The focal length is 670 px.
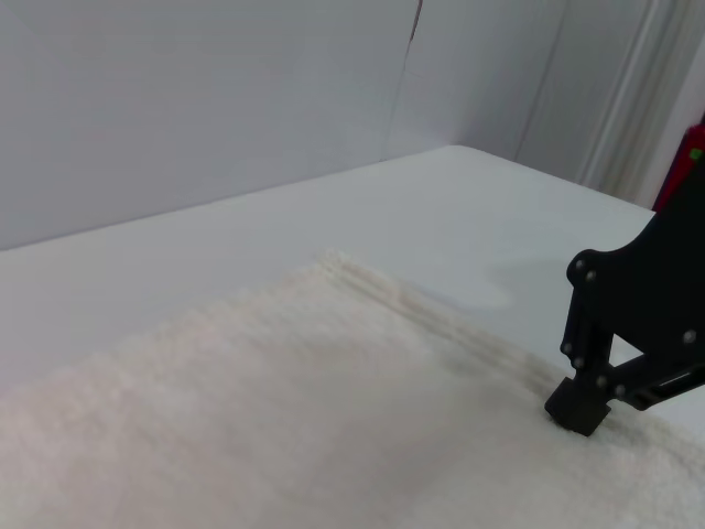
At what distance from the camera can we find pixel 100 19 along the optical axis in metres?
0.347

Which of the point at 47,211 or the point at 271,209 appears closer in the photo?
the point at 47,211

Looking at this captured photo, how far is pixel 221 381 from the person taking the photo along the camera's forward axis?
0.294 m

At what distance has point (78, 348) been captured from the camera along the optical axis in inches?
11.77

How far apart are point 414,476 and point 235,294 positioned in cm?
14.6

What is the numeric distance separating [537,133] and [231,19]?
27.10 inches

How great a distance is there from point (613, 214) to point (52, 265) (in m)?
0.528

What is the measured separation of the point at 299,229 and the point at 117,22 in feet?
0.579

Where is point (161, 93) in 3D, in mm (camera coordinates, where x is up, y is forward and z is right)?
(103, 399, -109)

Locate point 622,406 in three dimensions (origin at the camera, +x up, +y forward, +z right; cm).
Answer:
(-6.9, 33.5, 13.7)

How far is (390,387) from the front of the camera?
316 mm

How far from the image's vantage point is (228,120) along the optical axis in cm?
45.6

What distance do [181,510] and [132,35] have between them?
25.7 centimetres

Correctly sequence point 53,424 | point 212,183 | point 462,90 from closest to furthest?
point 53,424 < point 212,183 < point 462,90

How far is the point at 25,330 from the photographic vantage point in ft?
0.995

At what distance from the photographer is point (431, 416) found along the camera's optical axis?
303 mm

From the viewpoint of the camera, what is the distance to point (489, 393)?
1.075ft

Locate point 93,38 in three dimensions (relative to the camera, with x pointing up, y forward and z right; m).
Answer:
(0.118, 0.348, -0.129)

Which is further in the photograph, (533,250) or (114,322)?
(533,250)

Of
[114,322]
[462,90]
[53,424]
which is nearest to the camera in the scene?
[53,424]

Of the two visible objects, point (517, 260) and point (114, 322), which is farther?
point (517, 260)

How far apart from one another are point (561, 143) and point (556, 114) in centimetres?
9.7

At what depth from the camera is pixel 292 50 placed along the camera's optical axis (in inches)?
18.82
